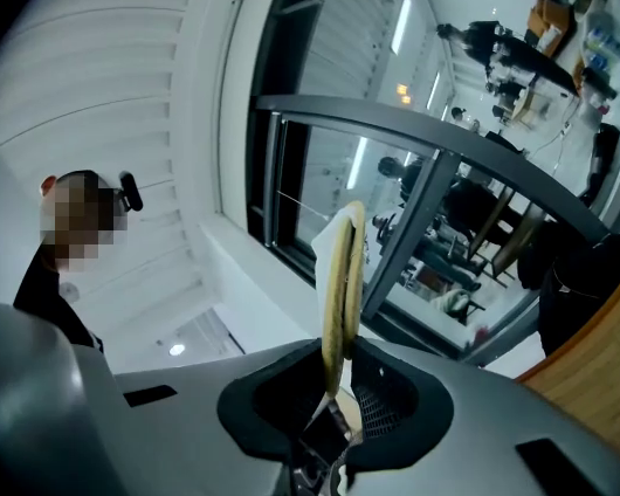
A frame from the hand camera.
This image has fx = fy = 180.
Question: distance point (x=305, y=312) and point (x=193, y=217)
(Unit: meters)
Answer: 1.378 meters.

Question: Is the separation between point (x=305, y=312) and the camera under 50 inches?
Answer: Yes.

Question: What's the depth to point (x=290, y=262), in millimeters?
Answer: 1168 millimeters.

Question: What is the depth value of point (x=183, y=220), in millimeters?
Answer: 1670 millimeters.

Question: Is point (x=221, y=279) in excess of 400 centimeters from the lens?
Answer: No.

